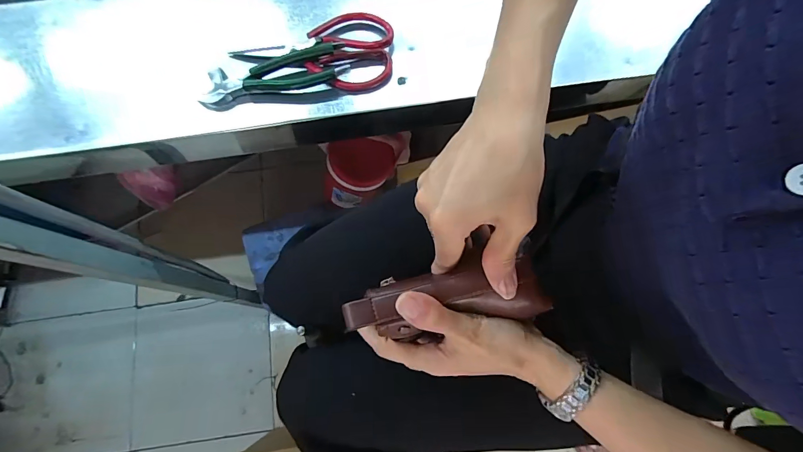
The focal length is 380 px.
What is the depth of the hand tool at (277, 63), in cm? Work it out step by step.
Opposite edges: (200, 101), (341, 68)
True span across the view: about 17.6 cm
Span in the image = sqrt((341 - 200)^2 + (101 - 68)^2) = 145 px
Depth = focal length * true span / span in the image = 380 * 17.6 / 145 = 46.1 cm
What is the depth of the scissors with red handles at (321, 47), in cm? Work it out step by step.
Opposite edges: (229, 52), (390, 52)
True span across the view: about 20.0 cm
Span in the image = 390 - 229 = 161 px
Depth = focal length * true span / span in the image = 380 * 20.0 / 161 = 47.2 cm
